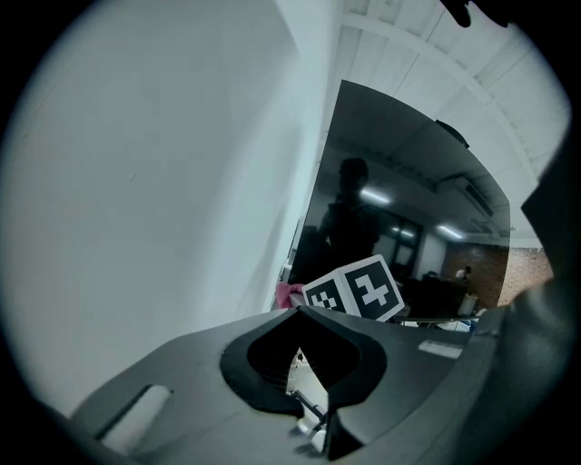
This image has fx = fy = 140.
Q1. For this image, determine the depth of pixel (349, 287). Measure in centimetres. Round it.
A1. 12 centimetres.

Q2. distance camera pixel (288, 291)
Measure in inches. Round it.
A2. 11 inches.

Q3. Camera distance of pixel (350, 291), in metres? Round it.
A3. 0.12 metres.

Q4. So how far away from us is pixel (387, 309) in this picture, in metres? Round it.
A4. 0.11 metres.

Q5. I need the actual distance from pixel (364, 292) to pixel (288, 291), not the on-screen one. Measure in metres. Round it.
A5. 0.18 metres.

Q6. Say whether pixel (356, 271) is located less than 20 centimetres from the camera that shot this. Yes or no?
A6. Yes.

